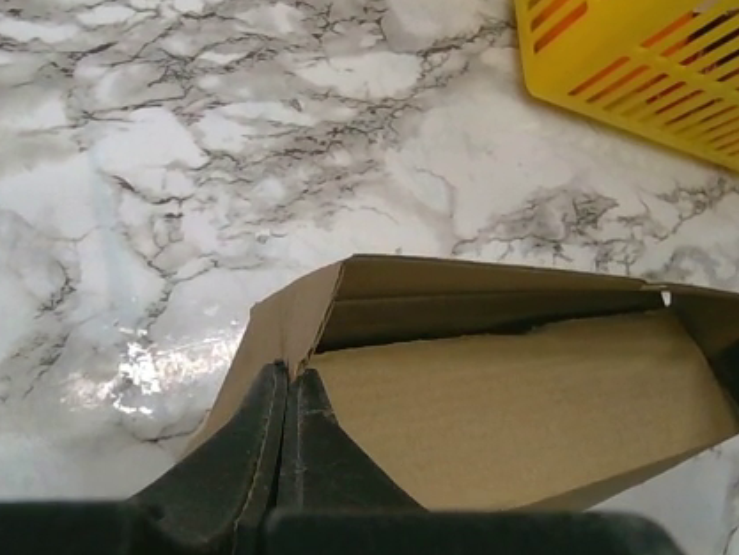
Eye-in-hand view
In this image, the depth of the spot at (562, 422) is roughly 21cm.
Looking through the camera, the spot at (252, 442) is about 10cm away.
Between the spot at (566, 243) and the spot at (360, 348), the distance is 22cm.
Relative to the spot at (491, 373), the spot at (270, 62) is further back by 11cm.
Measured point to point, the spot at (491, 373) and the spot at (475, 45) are 25cm apart.
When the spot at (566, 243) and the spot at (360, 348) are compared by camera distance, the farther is the spot at (566, 243).
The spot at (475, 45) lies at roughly 39cm from the camera.
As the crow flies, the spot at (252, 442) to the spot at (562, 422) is 13cm.
